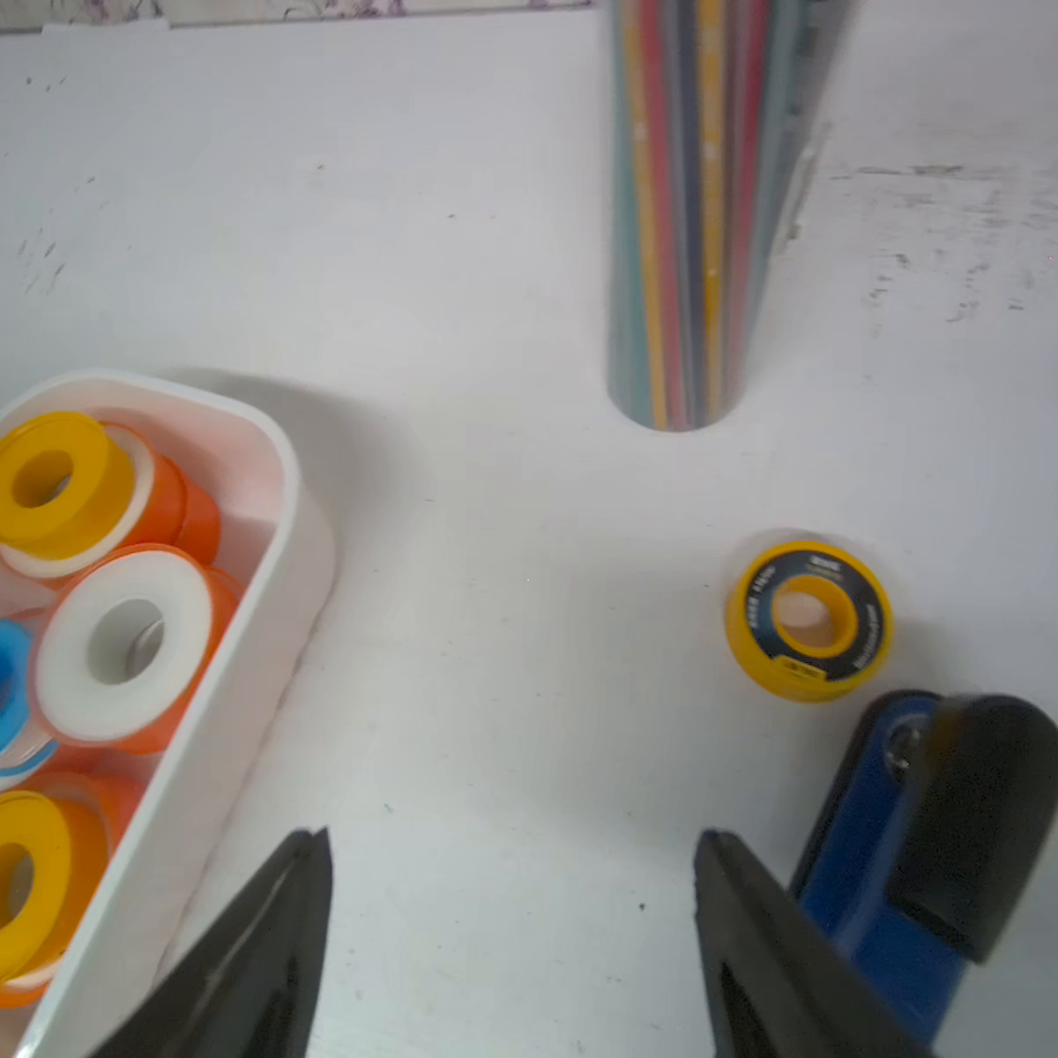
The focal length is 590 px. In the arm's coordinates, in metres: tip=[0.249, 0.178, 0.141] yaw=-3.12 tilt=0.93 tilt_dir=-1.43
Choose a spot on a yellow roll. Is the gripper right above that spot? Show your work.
Yellow roll: pixel (49, 494)
Spot straight below the gripper: (562, 850)
Error right in the image ≈ -0.204 m
Error up in the image ≈ 0.122 m
Image right, in the arm's axes = (cos(yaw), sin(yaw)) = (cos(-3.12), sin(-3.12)) = (-1.000, -0.022)
Image up, in the arm's axes = (-sin(yaw), cos(yaw)) = (0.022, -1.000)
Move = error right · image right + error up · image up = -0.204 · (-1.000, -0.022) + 0.122 · (0.022, -1.000) = (0.207, -0.118) m
New position = tip + move = (0.249, 0.178) + (0.207, -0.118) = (0.456, 0.060) m
Distance to move = √(0.207² + (-0.118)²) = 0.238 m
Lined up (within 0.02 m)? 0.238 ≥ 0.02, so no
